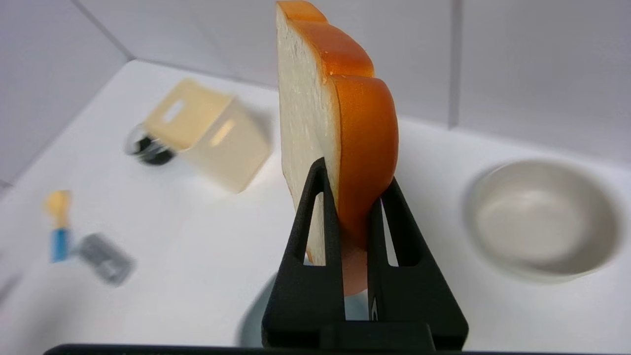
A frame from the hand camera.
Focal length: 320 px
Operator: What's the additional depth of the spot at <43, 191> compared with the spot at <135, 274> in centimeters? No need to be exact. Just the number.
Robot: 17
Operator: How far from the camera would you say the bowl @ <543, 222> is in centimeters? No need to be exact. Just the number.
Robot: 33
Operator: Determine the distance from the spot at <202, 75> to the bowl @ <543, 222>. [centimeters] No need to be exact. Just the number.
Robot: 65
Operator: Say how far the spot at <77, 200> is from the spot at <43, 191>. [centimeters] No need to be exact. Just the number.
Robot: 11
Operator: Is the spot at <202, 75> set back farther from the camera than the spot at <71, 207>? (yes/no)
Robot: Yes.
Operator: Can you tell how far the spot at <105, 150> is from the camera in centimeters? No need to be exact. Just the number.
Robot: 64
Operator: Tell me the distance from the viewpoint to the spot at <77, 200>. [centimeters] No need to be exact. Just the number.
Robot: 58
